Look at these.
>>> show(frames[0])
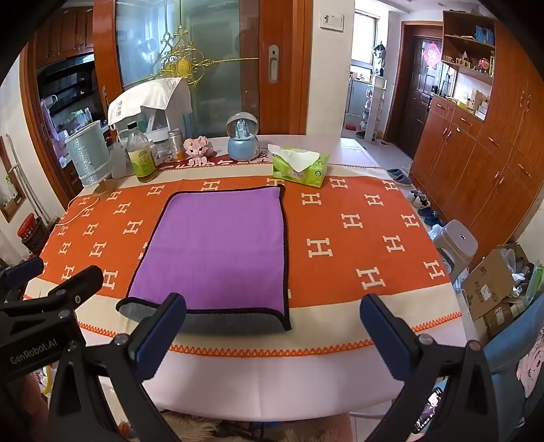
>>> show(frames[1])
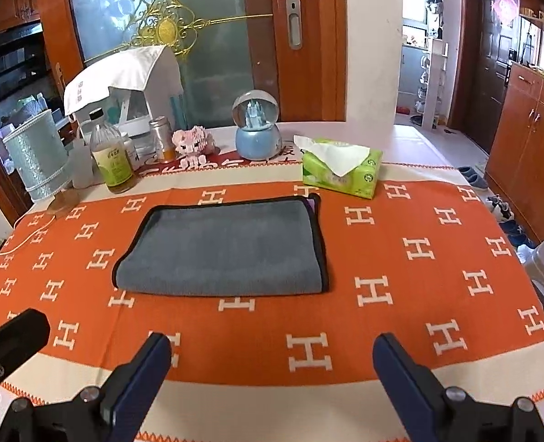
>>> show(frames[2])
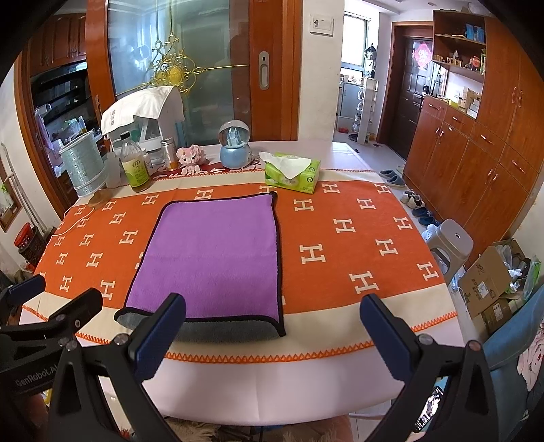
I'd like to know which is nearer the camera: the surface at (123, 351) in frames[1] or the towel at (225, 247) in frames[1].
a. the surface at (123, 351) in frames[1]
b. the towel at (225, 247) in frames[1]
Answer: a
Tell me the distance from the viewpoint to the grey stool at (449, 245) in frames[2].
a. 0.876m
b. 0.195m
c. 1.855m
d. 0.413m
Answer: a
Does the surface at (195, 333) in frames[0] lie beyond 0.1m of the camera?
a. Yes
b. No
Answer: a
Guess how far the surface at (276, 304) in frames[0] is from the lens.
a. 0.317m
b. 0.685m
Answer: a
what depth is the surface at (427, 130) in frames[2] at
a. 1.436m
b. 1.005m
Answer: a
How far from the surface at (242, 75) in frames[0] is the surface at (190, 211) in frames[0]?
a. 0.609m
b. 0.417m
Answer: a
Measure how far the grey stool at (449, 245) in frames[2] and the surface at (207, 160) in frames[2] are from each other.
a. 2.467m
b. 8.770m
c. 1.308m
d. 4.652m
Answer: c
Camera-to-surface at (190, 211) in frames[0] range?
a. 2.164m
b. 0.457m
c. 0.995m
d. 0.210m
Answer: b
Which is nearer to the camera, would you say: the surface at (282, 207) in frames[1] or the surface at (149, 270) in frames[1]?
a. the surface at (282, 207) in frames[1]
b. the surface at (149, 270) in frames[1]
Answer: b
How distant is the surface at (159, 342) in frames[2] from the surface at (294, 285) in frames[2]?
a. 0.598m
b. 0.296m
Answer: b
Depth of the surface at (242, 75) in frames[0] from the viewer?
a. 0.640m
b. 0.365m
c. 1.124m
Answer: a
